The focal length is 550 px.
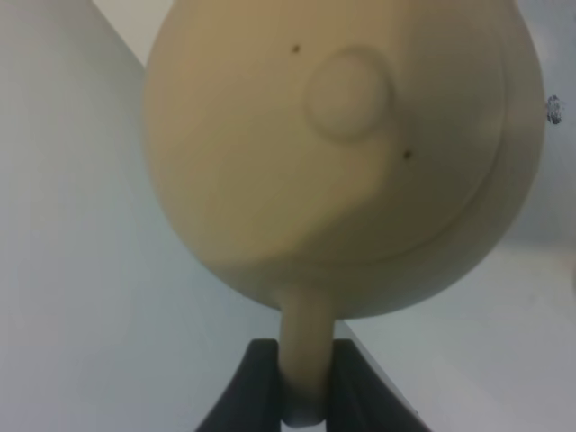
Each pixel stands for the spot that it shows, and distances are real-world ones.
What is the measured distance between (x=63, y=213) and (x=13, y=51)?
11.8cm

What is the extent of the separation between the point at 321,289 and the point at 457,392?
24.6 centimetres

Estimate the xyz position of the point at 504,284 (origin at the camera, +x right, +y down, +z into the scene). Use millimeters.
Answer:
(98, 32, 248)

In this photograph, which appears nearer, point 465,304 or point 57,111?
point 465,304

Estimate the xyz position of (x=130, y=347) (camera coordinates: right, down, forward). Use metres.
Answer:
(-0.109, 0.092, 0.380)

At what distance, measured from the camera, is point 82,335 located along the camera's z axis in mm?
380

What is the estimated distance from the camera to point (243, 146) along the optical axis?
9.3 centimetres

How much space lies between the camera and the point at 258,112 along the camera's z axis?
0.091m

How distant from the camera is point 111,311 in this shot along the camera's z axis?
381 mm

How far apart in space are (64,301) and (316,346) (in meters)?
0.325

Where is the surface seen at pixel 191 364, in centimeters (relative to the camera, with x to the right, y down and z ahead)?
(-6.6, 10.4, 37.9)

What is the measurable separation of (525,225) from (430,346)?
108 mm

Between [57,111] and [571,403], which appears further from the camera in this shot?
[57,111]

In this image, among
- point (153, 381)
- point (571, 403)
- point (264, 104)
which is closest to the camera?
point (264, 104)

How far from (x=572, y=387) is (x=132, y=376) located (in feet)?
0.888

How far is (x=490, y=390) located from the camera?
290mm

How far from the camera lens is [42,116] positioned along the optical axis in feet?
1.259

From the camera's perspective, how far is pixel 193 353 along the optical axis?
0.380 meters

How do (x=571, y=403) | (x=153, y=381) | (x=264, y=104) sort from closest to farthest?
1. (x=264, y=104)
2. (x=571, y=403)
3. (x=153, y=381)

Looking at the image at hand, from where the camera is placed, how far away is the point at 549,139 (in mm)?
199

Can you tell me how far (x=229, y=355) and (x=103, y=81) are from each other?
210mm

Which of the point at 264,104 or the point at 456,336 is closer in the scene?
the point at 264,104

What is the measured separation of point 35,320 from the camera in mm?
377
